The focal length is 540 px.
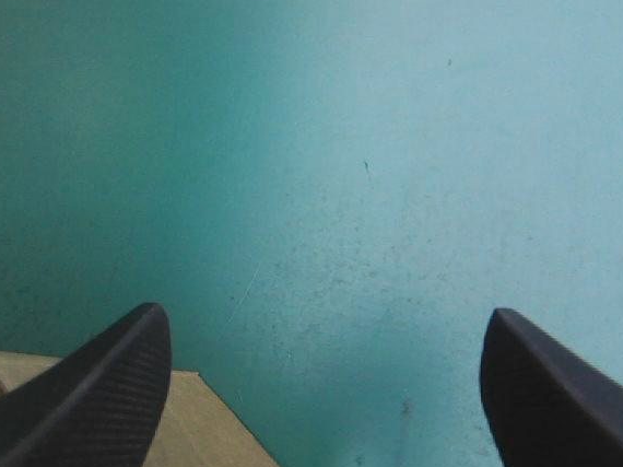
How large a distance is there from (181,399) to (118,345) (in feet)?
0.648

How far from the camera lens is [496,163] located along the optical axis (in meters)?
0.330

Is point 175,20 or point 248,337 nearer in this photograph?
point 248,337

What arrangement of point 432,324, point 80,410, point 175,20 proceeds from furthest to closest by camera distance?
point 175,20 → point 432,324 → point 80,410

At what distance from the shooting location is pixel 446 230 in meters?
0.326

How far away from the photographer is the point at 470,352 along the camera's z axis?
31.0cm

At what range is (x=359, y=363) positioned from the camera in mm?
317

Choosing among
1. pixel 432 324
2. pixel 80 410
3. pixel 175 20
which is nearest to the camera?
pixel 80 410

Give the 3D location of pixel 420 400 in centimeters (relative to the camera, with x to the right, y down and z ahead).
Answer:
(6.1, 9.3, 30.9)

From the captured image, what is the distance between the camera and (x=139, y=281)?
1.131ft

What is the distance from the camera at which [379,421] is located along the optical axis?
1.016 ft

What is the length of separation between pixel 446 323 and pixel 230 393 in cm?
13.2

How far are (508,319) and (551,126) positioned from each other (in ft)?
0.846

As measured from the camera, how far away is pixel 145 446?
113mm

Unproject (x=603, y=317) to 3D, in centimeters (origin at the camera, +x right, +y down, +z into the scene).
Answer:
(16.3, 4.7, 30.5)

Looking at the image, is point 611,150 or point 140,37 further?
point 140,37

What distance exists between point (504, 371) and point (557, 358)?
0.015m

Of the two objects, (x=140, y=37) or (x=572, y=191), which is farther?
(x=140, y=37)

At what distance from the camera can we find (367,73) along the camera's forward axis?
0.355m

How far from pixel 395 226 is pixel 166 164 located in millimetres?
156

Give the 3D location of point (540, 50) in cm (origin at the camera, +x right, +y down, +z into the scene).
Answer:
(14.7, -11.8, 34.2)

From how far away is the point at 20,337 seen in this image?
1.138ft

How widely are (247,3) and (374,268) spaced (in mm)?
209
